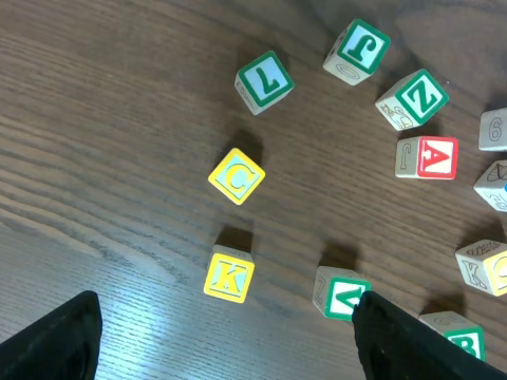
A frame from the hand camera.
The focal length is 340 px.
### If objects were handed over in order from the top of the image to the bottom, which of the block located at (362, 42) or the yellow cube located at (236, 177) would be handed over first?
The block

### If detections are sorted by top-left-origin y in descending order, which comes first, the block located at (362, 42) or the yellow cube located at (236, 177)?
The yellow cube

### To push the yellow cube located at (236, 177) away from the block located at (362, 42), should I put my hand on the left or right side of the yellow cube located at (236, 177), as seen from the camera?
Right

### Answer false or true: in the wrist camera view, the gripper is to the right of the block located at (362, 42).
False

